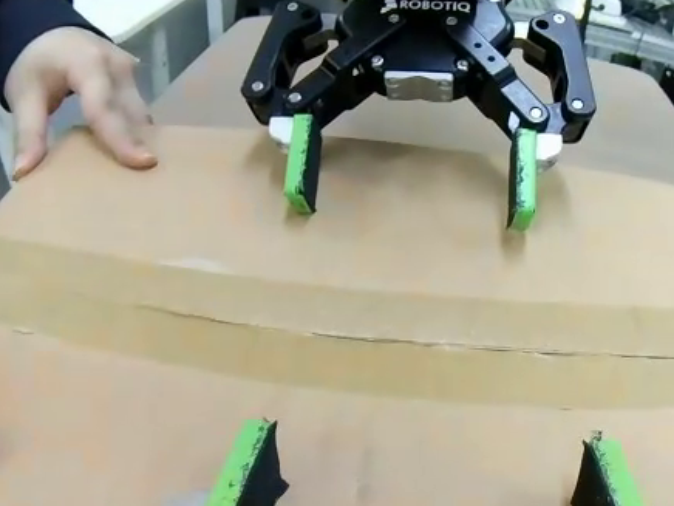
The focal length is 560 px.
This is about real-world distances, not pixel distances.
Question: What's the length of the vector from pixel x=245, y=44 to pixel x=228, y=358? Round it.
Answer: approx. 0.59 m

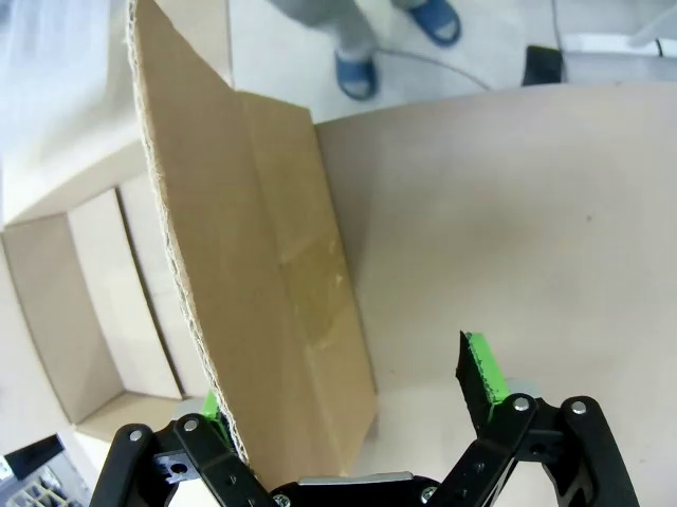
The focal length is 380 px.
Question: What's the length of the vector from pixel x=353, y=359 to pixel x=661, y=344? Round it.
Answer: approx. 0.25 m

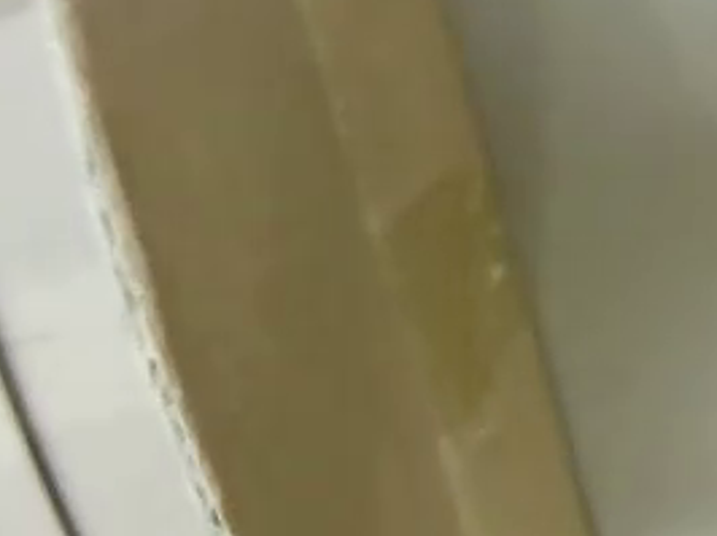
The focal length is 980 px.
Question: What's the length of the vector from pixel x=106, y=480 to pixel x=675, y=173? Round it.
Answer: approx. 0.26 m

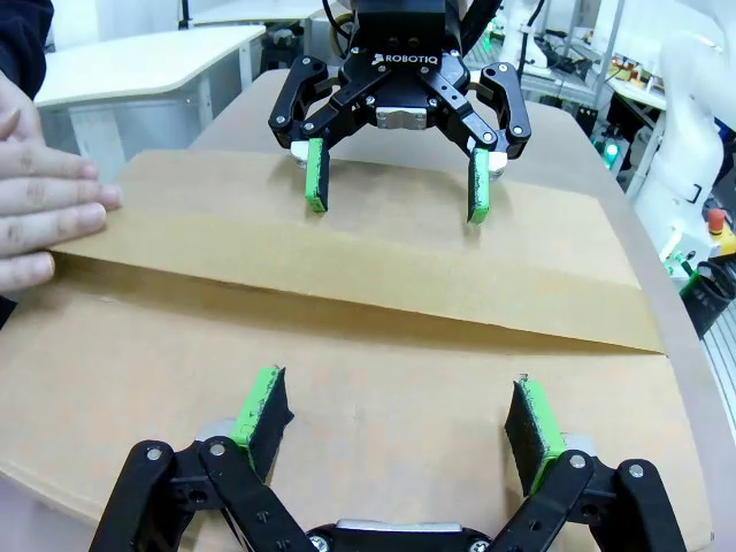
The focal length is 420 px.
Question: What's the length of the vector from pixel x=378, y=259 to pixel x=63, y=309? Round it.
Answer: approx. 0.16 m

